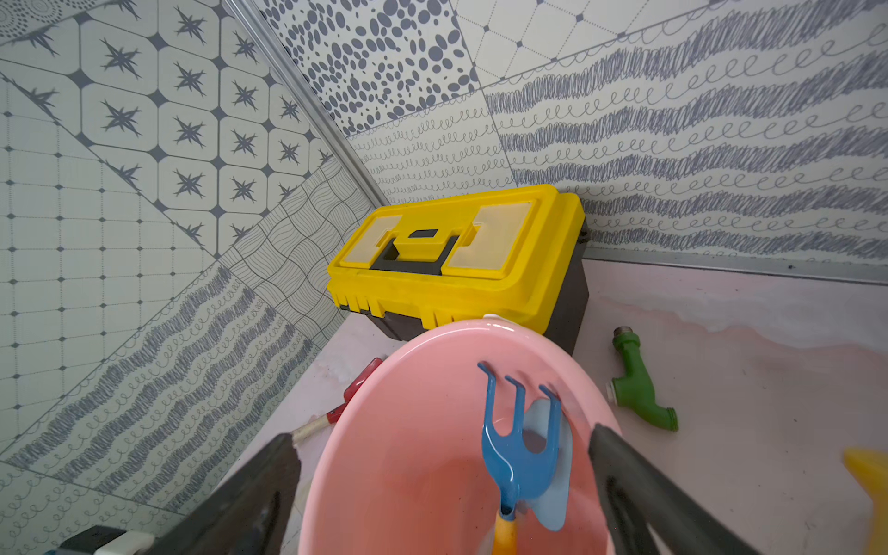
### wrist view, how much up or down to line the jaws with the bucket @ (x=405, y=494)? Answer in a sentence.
Seen from the wrist camera, the bucket sits off the gripper axis vertically, at 218 mm down.

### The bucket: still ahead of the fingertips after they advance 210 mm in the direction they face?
no

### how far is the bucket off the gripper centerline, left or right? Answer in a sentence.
The TCP must translate sideways to align with the bucket, by 34 mm left.

